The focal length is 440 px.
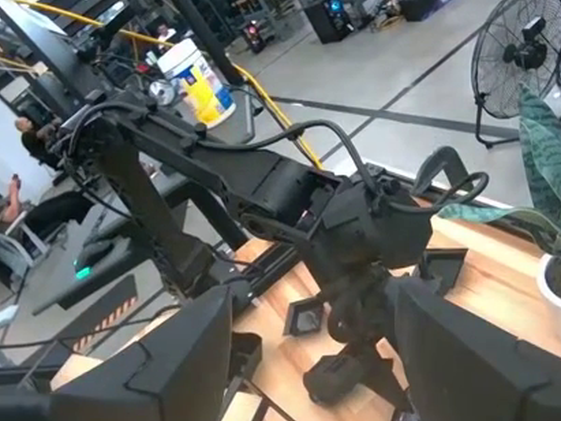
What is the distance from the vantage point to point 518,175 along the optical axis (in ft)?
6.25

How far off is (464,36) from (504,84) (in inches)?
61.10

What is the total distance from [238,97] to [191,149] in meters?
0.86

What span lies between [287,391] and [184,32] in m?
1.00

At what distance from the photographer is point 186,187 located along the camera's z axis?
1040mm

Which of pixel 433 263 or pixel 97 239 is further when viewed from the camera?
pixel 97 239

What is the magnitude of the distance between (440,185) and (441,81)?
8.438 ft

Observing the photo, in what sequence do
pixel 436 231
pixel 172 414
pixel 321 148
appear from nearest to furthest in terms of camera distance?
pixel 172 414 < pixel 436 231 < pixel 321 148

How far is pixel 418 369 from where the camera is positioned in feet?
0.30

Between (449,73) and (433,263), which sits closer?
(433,263)

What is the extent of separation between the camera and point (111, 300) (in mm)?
2993

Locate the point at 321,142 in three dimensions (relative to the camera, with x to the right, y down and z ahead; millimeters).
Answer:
(301, -497, 3303)

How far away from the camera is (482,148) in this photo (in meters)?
2.18

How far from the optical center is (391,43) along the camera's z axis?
13.422 ft

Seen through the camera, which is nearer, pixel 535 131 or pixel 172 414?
pixel 172 414

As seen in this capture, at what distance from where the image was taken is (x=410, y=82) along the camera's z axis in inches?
126.99

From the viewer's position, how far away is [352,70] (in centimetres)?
411.2

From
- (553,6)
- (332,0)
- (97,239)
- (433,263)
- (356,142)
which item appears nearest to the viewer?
(433,263)

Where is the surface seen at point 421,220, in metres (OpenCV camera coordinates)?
(0.114, 0.009, 0.361)

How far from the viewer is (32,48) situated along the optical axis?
911mm

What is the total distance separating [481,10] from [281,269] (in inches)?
139.02

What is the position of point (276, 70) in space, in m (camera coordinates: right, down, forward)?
(-0.054, -1.744, 5.596)

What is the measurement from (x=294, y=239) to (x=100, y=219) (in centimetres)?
104.1
